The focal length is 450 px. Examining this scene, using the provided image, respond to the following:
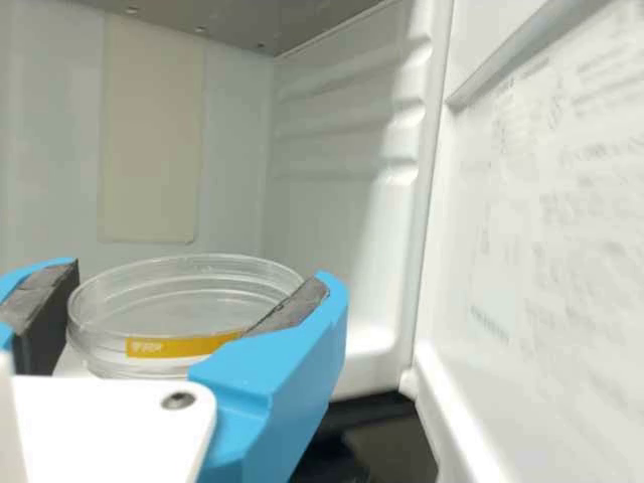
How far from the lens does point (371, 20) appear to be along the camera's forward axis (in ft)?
1.217

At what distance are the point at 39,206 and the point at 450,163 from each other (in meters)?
0.360

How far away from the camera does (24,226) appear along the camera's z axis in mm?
409

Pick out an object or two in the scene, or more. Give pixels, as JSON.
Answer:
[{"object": "orange-yellow strip", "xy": [182, 347]}]

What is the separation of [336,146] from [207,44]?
0.613 feet

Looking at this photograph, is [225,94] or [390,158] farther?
[225,94]

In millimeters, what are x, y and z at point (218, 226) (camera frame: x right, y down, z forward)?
(-122, -17, 538)

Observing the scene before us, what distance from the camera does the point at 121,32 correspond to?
427mm

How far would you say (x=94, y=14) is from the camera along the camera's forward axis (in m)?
0.411

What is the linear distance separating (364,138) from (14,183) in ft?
1.012

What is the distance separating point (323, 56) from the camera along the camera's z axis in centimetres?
43.5

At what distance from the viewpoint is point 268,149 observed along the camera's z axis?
545 mm

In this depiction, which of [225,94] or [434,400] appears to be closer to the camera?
[434,400]

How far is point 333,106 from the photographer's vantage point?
1.383ft

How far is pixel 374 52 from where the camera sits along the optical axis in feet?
1.207

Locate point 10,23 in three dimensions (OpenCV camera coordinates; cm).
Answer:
(-26.0, -18.2, 37.7)

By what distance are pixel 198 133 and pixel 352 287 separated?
0.818ft
